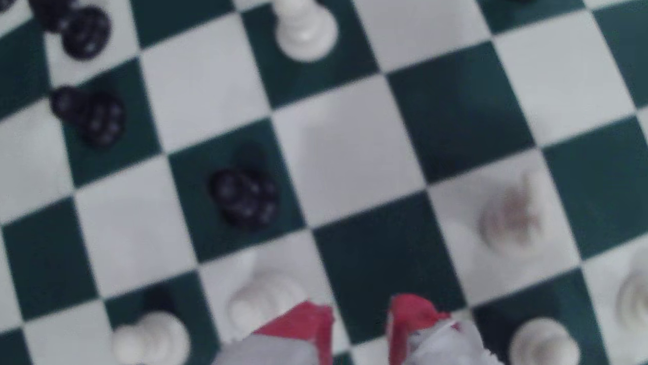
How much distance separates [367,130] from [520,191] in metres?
0.056

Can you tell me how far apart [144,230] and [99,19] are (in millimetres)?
76

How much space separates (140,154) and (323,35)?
70 millimetres

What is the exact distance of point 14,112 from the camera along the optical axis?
211 mm

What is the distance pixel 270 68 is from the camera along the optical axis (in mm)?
199

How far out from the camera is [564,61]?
186 mm

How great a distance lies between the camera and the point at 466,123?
0.188m

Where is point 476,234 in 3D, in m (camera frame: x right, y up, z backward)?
(0.045, -0.015, -0.182)

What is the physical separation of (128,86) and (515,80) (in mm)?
127

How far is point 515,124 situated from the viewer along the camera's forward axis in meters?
0.185

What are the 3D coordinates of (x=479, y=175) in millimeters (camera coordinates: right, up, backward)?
(46, 2, -185)

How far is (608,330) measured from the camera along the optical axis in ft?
0.560

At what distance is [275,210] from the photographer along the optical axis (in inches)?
7.35

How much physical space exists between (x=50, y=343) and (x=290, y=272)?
9.0 cm

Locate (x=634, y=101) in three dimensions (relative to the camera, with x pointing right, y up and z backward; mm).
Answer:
(100, 26, -181)

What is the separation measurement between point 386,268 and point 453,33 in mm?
76

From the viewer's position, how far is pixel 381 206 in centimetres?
18.7

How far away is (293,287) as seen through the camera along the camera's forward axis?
17.9 cm
